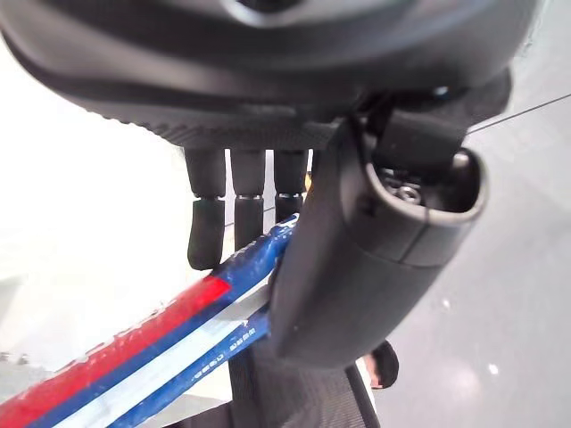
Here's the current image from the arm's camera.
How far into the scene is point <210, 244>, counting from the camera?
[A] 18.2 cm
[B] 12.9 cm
B

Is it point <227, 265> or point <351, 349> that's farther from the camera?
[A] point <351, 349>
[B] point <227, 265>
B

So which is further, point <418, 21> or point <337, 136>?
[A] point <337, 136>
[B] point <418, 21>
A

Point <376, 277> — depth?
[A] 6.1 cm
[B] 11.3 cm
A

